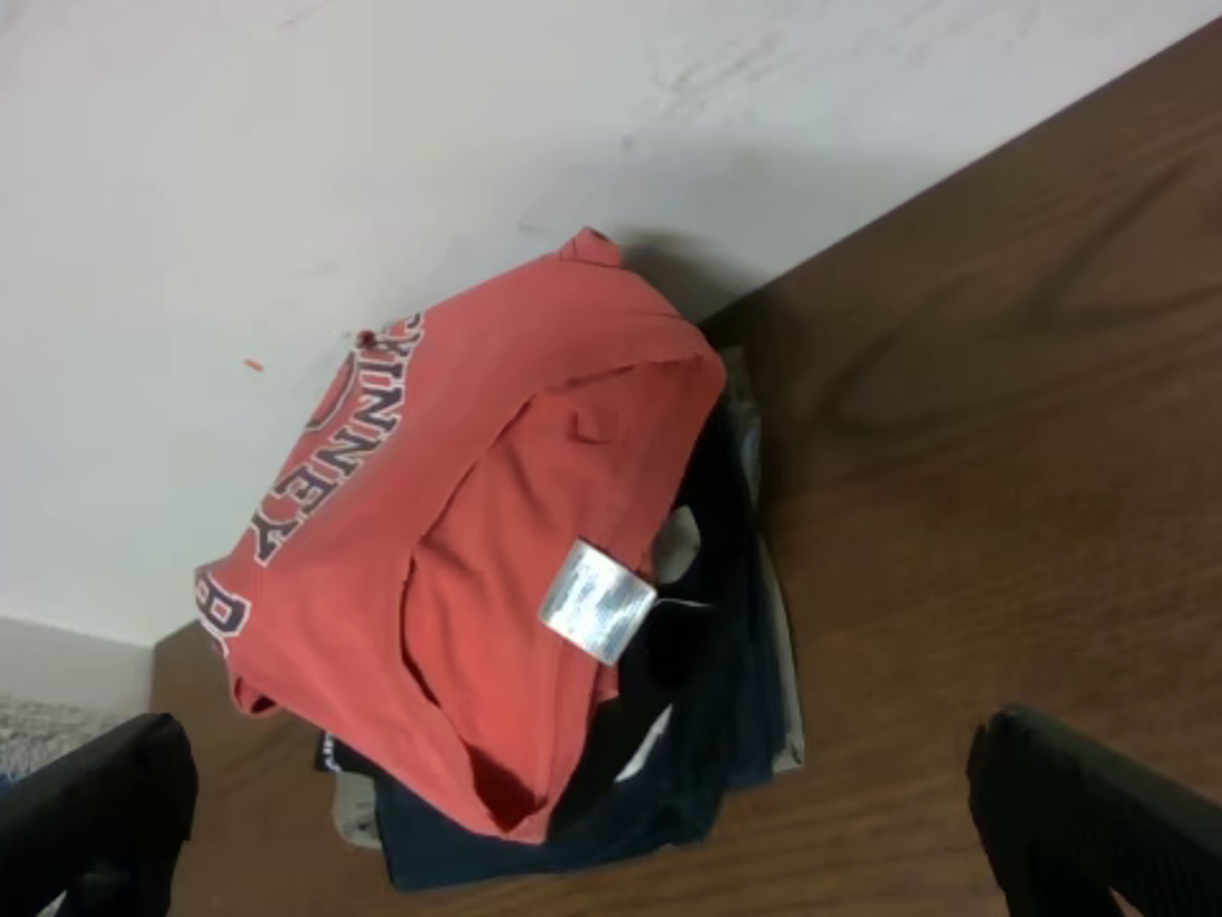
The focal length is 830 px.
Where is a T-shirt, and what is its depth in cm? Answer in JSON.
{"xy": [512, 411], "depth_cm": 32.6}
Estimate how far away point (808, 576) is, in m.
0.424
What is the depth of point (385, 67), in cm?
34.5
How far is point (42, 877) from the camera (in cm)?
7.0
